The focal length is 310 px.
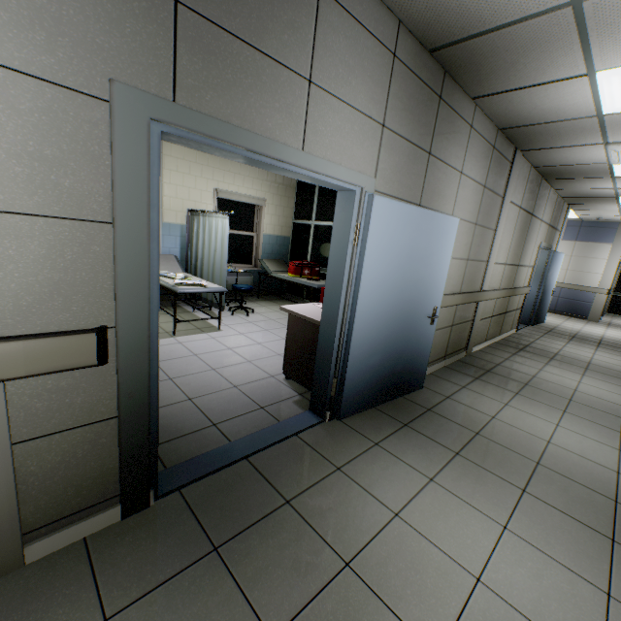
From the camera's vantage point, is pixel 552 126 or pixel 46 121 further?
pixel 552 126

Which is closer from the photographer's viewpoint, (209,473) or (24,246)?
(24,246)

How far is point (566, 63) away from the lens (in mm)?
2547

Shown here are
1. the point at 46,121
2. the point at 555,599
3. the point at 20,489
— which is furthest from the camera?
the point at 555,599

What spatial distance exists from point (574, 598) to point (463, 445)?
1222mm

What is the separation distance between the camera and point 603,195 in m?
6.76

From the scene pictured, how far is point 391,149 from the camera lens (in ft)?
8.62

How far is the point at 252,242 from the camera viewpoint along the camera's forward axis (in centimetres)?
784

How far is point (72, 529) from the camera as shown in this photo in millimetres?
1585

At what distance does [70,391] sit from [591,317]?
14.2 m

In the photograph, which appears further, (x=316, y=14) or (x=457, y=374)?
(x=457, y=374)

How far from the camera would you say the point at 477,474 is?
246 cm

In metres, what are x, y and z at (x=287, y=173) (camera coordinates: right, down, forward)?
(-0.15, -0.92, 2.08)

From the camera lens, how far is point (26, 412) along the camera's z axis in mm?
1354

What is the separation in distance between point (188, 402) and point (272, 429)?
2.96ft

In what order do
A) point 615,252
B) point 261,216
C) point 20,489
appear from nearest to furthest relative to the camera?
point 20,489 → point 261,216 → point 615,252

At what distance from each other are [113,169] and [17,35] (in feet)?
1.52

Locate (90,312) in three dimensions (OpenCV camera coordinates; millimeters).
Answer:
(-1008, 11, 1425)

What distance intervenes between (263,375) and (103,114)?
9.55 ft

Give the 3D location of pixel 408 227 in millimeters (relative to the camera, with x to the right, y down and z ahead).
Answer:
(889, -757, 2832)

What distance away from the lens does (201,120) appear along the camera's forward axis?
4.99 ft

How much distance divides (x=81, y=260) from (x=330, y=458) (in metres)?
2.11

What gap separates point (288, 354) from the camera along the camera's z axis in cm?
360
